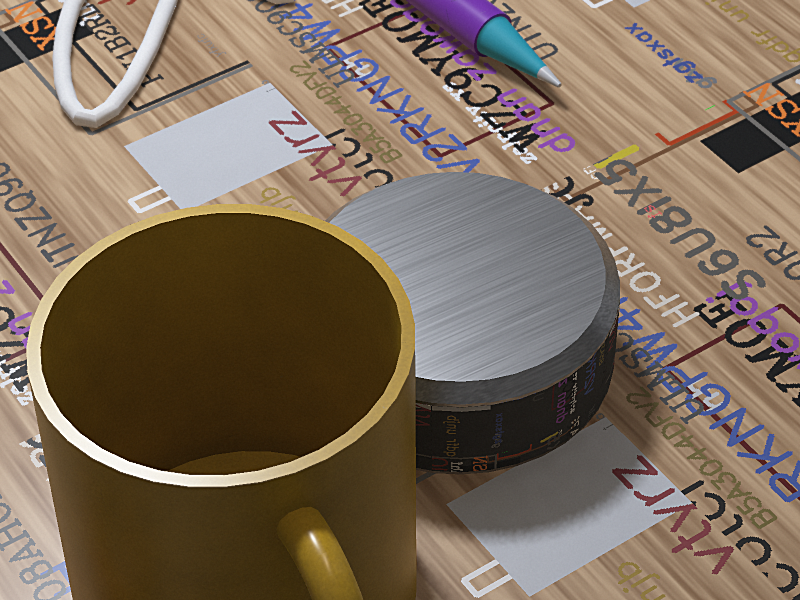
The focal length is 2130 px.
Between pixel 423,534 and the can seen at 495,313, the distance is 6 cm.
Pixel 389,410 lies at a distance from pixel 382,511 of about 3 cm.
The can seen at 495,313 sits 54 cm from the camera.
Comparing how far pixel 389,410 and pixel 368,235 are from the camera, the farther is pixel 368,235.
The estimated depth of pixel 341,339 from the camera is 51 cm.
In the real scene, pixel 346,242 and pixel 235,362 are separated by 6 cm, point to point.
